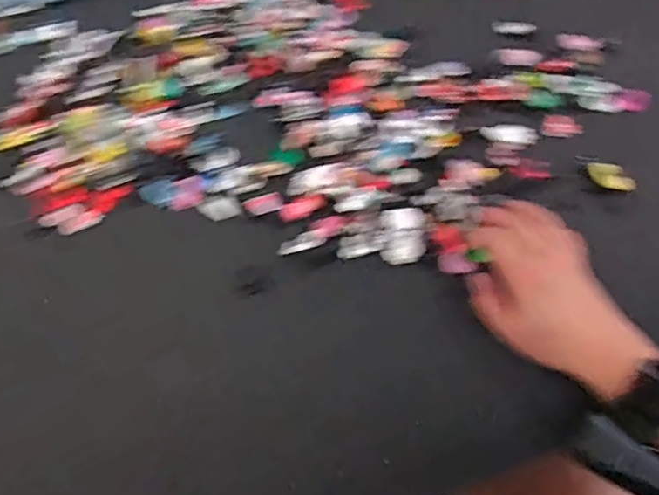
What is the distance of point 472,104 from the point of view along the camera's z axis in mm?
580

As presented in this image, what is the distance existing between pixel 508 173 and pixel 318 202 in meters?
0.182

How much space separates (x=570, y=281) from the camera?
411 mm

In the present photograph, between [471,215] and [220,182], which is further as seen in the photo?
[220,182]

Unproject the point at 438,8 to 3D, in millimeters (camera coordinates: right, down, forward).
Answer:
(173, -375, 856)

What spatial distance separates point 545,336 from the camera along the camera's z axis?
40.5 centimetres

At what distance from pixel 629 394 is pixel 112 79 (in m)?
0.592

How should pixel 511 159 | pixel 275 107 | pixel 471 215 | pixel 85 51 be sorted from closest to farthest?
pixel 471 215, pixel 511 159, pixel 275 107, pixel 85 51

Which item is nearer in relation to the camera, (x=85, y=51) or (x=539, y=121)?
(x=539, y=121)

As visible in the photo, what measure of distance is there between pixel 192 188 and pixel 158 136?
0.080 meters

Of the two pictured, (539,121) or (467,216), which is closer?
(467,216)

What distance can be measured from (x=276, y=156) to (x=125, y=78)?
0.195m

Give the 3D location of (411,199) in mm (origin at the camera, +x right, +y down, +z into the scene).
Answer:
(77, -45, 511)

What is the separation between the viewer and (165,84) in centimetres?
62.4

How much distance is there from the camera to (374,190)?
19.84 inches

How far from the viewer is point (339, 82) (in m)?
0.597

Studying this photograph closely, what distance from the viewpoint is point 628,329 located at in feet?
1.318

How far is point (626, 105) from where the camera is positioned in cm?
55.4

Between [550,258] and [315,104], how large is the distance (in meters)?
0.292

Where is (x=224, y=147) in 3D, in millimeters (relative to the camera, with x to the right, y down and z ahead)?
(-101, -100, 581)

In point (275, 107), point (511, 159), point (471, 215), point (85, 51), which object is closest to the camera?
point (471, 215)

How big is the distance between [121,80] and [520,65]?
43.3cm

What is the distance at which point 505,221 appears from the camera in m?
0.457
